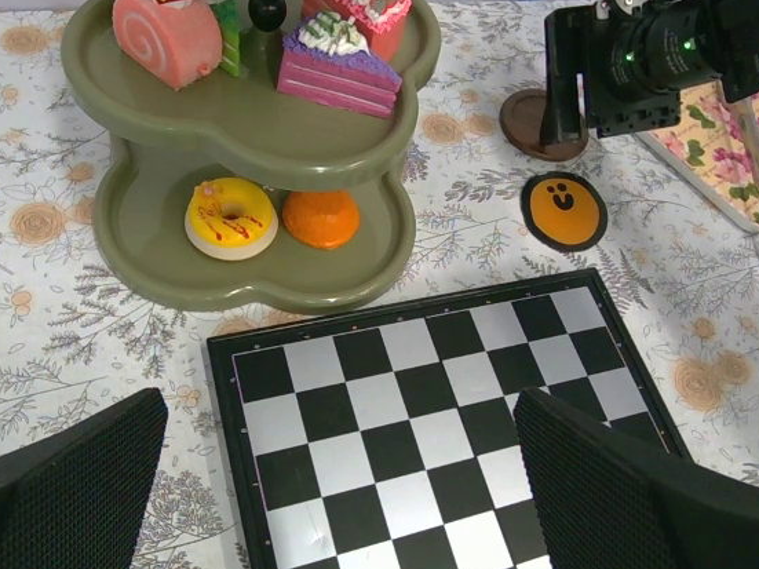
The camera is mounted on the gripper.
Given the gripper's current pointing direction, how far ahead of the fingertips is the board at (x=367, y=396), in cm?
13.9 centimetres.
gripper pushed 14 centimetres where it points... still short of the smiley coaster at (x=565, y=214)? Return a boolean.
True
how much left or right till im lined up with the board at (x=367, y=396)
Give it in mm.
13 millimetres right.
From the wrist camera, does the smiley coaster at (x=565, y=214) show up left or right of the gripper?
Right.
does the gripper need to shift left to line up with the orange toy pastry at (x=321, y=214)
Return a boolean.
True
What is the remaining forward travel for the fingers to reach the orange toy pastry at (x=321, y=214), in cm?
27.5 centimetres.
